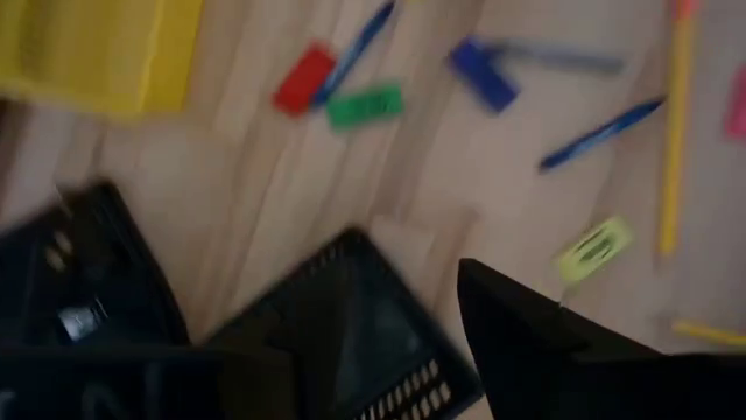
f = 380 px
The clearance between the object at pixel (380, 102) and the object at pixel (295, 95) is 0.4 in.
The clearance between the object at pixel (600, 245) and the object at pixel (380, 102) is 5.5 in.
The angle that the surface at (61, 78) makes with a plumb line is 85°.
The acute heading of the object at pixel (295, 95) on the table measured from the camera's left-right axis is 55°.
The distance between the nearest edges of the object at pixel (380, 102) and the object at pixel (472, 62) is 1.4 in.
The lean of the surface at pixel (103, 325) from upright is 87°.
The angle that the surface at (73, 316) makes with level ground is 26°.
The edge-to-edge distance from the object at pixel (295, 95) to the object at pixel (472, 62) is 2.9 in.
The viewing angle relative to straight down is 1°.
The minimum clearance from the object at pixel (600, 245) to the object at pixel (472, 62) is 3.9 in.
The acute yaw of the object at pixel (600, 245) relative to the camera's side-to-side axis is 37°.
